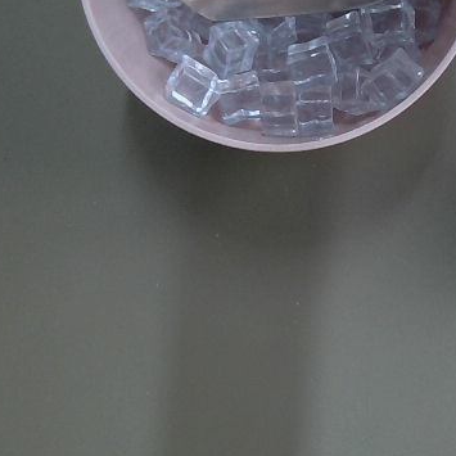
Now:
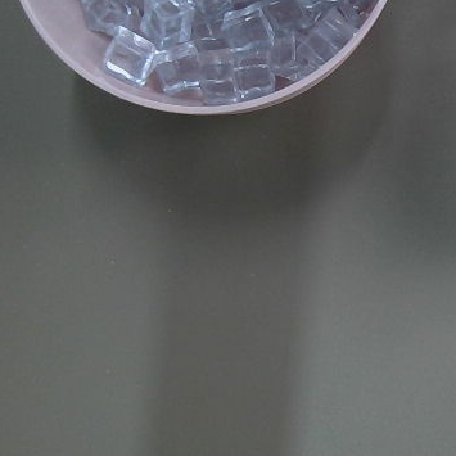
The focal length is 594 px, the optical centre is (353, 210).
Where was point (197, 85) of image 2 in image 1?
[256, 115]
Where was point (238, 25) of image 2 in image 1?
[303, 60]
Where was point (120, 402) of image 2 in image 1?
[158, 425]
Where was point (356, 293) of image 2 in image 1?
[400, 327]
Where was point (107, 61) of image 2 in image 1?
[171, 89]
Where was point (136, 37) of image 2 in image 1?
[198, 65]
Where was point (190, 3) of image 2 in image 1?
[254, 34]
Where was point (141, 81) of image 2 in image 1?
[202, 110]
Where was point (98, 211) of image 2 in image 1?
[144, 232]
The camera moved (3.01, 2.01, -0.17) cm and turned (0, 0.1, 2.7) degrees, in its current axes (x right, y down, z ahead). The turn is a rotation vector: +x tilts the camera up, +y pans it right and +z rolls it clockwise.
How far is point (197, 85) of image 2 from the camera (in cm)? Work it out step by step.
Same point in image 1: (256, 115)
Lens distortion: small
Corrected for the turn = (256, 115) rotated by (0, -0.1, -2.7) degrees = (251, 120)
Shift in x = 251 - 197 = 54 px
Pixels from centre = 251 - 353 = -102 px
Depth = (focal length × move right - pixels from centre × move ahead) / shift = (594 × 3.01 - (-102) × (-0.17)) / 54 = (1787.94 - 17.34) / 54 = 1770.6 / 54 = 32.8 cm
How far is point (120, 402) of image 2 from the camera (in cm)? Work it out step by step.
Same point in image 1: (158, 425)
Lens distortion: small
Corrected for the turn = (158, 425) rotated by (0, -0.1, -2.7) degrees = (167, 434)
Shift in x = 167 - 120 = 47 px
Pixels from centre = 167 - 353 = -186 px
Depth = (focal length × move right - pixels from centre × move ahead) / shift = (594 × 3.01 - (-186) × (-0.17)) / 47 = (1787.94 - 31.62) / 47 = 1756.32 / 47 = 37.4 cm
